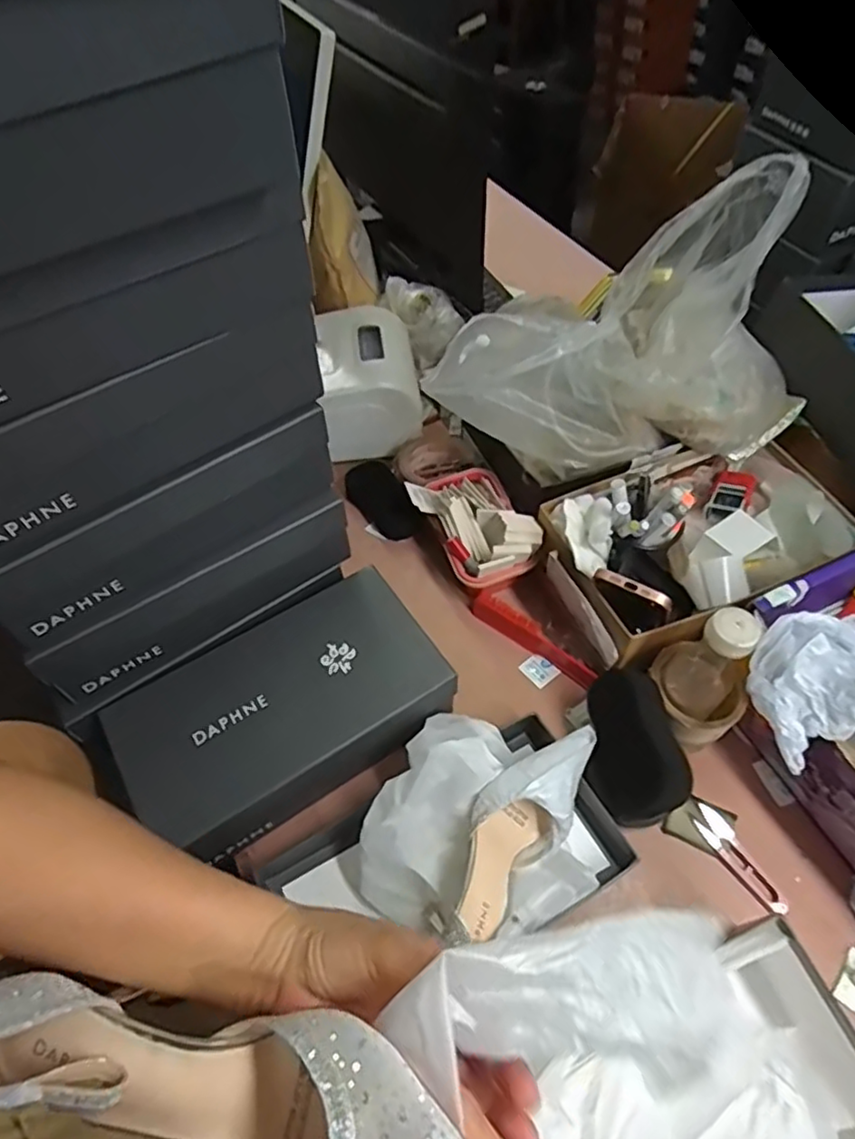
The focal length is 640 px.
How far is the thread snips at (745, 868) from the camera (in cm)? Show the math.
Edges: (694, 802), (782, 915)
True size ≈ 13.2 cm
Size in pixels = √((782 - 694)² + (915 - 802)²) = 143 px
Distance from the camera = focal length · true size / size in pixels = 640 · 13.2 / 143 = 59.1 cm
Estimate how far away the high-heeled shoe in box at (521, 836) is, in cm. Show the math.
Edges: (592, 731), (449, 943)
True size ≈ 22.6 cm
Size in pixels = √((592 - 449)² + (943 - 731)²) = 256 px
Distance from the camera = focal length · true size / size in pixels = 640 · 22.6 / 256 = 56.5 cm
